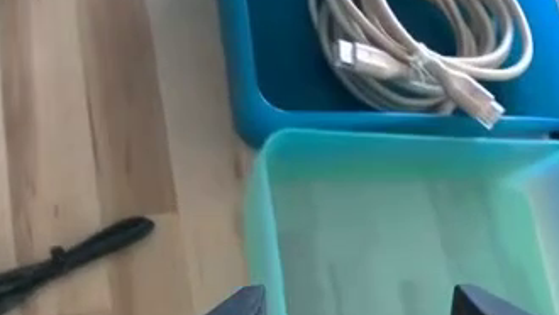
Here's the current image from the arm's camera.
If this photo were placed immediately to the right of another photo, would the teal bin @ (x=393, y=217) be closer to the join than to this photo's outer edge?
=> No.
If I pad the canvas so the teal bin @ (x=393, y=217) ends up centred, which side needs the extra padding, right or left?
=> Right.
